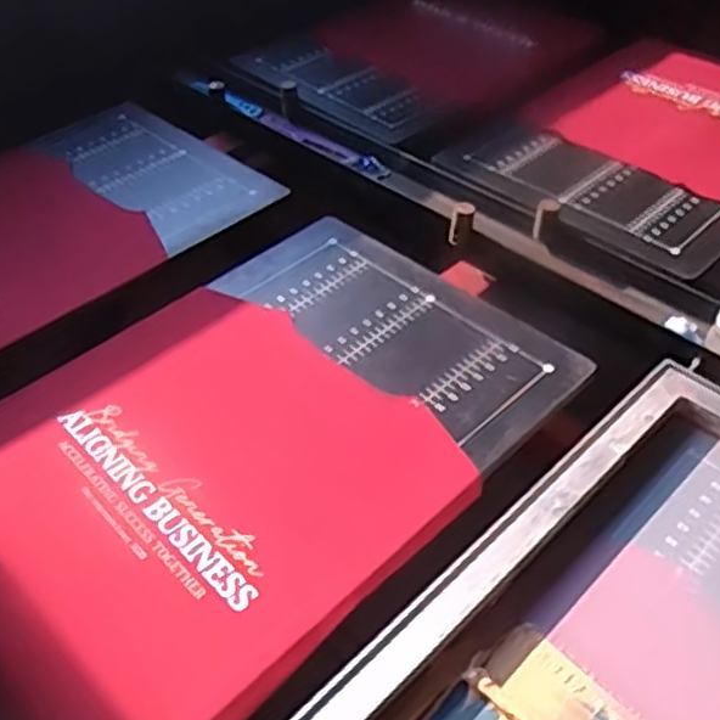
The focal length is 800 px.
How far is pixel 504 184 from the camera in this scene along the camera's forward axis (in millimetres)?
1093

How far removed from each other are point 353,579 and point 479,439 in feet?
0.637

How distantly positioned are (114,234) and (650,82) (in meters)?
0.855

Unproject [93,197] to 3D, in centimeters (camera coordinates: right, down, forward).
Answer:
(-35.0, -21.2, 101.8)

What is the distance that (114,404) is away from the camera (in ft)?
2.589

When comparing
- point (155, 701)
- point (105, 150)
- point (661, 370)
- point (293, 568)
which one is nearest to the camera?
point (155, 701)

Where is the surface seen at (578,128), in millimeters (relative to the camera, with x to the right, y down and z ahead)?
(309, -331, 1147)

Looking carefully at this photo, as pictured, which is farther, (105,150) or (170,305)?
(105,150)

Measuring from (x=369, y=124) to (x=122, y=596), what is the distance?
807 mm

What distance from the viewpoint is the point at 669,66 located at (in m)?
1.312

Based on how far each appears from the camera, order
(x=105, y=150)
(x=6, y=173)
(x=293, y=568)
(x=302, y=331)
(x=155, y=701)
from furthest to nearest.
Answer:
(x=105, y=150) → (x=6, y=173) → (x=302, y=331) → (x=293, y=568) → (x=155, y=701)

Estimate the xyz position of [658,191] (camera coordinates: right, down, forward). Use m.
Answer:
(0.387, -0.221, 1.060)

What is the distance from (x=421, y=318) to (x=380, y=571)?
320 mm

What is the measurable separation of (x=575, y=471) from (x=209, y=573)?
1.067ft

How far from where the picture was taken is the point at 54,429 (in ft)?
2.497

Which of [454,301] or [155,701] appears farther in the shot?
[454,301]

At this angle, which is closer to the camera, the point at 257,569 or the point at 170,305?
the point at 257,569

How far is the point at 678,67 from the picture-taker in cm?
131.3

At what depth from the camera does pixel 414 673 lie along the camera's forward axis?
0.588 m

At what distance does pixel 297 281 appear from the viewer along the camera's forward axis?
3.045 ft

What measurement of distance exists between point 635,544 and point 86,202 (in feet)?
2.482

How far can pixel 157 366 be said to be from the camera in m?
0.825

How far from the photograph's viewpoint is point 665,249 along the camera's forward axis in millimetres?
974
